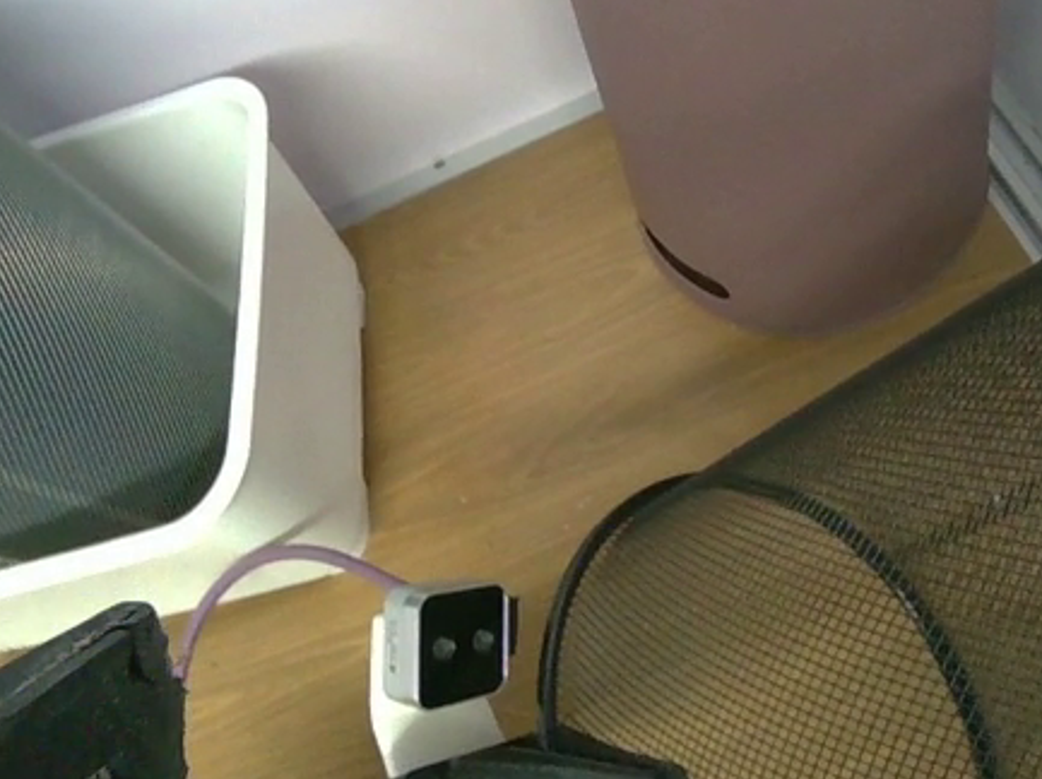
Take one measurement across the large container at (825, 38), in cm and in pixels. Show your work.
Actual size ≈ 18.6 cm
Opposite edges: (585, 38), (992, 38)
Size in the image = 992 - 585 = 407 px
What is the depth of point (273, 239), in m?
0.487
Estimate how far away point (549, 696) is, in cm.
34.1
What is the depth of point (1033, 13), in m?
0.556
